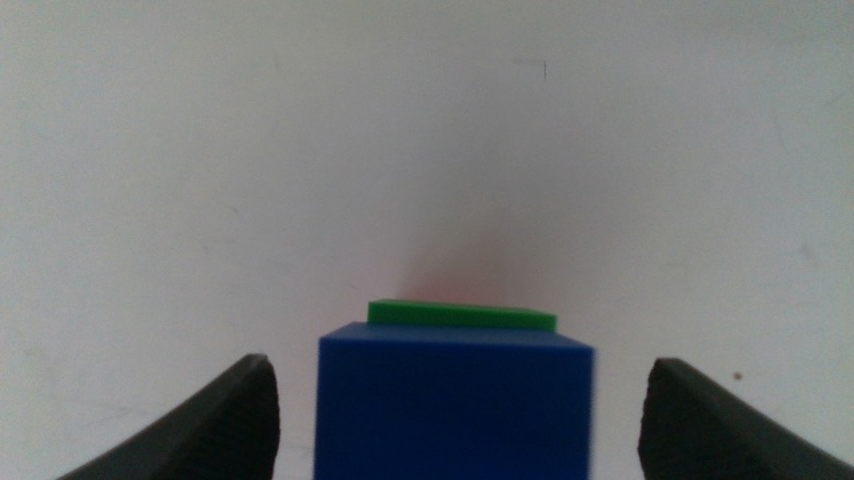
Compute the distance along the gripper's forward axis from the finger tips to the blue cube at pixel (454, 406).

About 6 millimeters.

